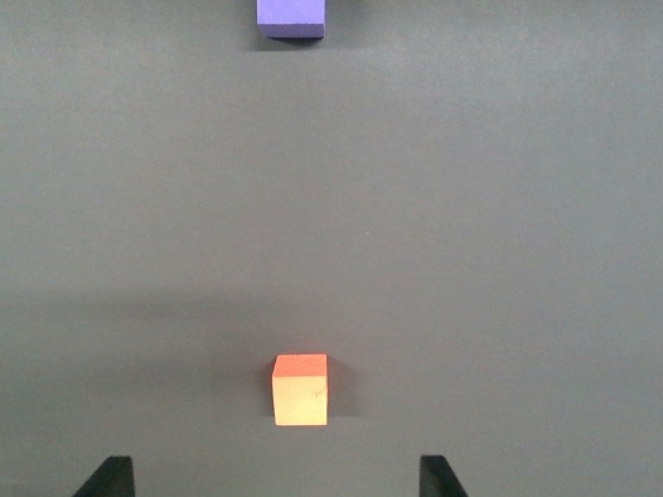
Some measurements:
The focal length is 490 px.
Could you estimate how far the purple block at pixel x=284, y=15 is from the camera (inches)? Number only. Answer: 17.5
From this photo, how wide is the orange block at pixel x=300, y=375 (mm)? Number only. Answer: 61
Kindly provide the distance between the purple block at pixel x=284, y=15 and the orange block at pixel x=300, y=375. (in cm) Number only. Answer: 36.1
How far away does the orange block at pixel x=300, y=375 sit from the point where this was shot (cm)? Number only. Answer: 54.9
